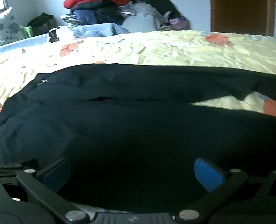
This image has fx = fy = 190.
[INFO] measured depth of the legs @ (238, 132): 241 millimeters
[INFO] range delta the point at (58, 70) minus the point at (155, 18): -1482 millimeters
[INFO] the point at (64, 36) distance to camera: 990 millimeters
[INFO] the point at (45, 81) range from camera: 469 millimeters
